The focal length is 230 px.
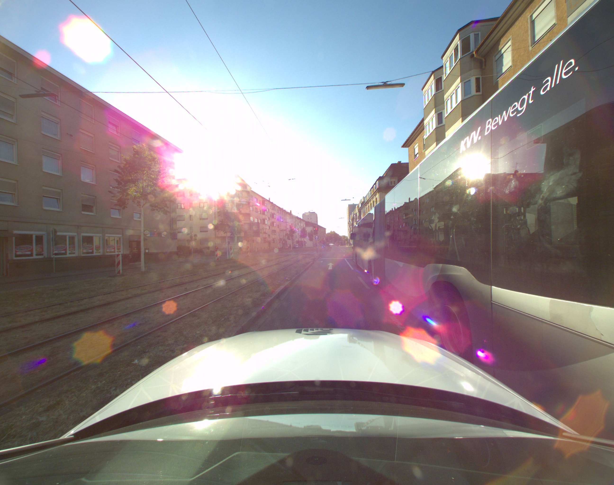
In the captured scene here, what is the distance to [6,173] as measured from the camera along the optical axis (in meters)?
14.7

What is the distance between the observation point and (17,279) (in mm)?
13467

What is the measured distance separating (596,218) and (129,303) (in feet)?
27.9

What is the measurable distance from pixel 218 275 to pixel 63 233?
15.7 metres

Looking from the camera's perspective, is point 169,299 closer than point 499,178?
No

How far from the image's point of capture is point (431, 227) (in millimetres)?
7612

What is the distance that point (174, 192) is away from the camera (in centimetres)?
1349

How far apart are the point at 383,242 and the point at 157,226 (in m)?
29.5

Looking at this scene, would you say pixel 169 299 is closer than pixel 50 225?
Yes

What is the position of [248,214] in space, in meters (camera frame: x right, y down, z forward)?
(-15.68, -6.55, 57.17)

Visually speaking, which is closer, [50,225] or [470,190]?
[470,190]

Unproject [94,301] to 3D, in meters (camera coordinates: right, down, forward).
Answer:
(-6.30, 1.73, 6.67)

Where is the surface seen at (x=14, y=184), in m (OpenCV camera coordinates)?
(-19.58, -3.66, 15.17)

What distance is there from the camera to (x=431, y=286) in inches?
128

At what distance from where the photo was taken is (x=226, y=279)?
10.2 metres

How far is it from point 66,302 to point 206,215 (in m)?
49.4

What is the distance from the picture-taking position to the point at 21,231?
1546cm

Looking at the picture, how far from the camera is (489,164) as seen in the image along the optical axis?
2.02 metres

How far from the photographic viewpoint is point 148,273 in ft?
41.0

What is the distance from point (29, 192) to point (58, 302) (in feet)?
52.5

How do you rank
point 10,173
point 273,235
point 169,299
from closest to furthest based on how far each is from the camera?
point 169,299 < point 10,173 < point 273,235

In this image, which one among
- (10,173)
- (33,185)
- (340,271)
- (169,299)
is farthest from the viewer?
(33,185)

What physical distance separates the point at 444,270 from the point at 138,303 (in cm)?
736
